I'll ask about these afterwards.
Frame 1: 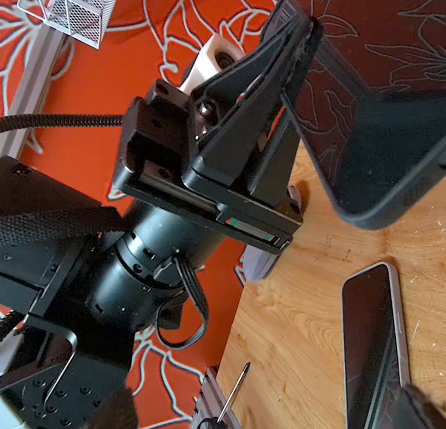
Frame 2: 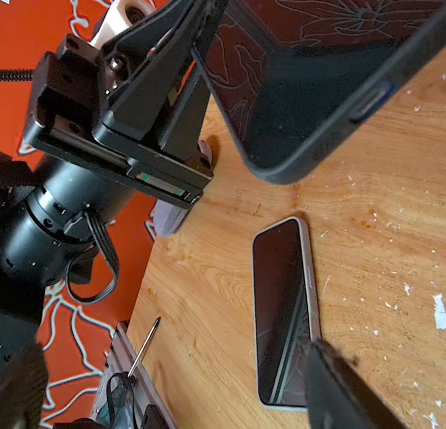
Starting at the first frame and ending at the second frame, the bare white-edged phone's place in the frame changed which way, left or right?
left
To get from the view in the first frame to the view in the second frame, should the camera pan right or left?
right
